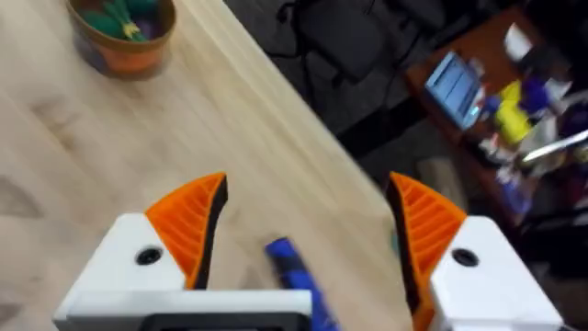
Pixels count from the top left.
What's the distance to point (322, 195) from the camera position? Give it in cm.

The depth is 65.7 cm.

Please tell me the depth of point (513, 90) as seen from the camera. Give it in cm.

The depth is 137.6 cm.

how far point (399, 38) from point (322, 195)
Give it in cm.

About 225.0 cm.

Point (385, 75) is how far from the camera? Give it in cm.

234.1 cm, roughly.

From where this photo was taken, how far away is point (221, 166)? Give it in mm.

About 569 mm from the camera.

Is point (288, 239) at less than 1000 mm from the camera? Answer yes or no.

Yes.

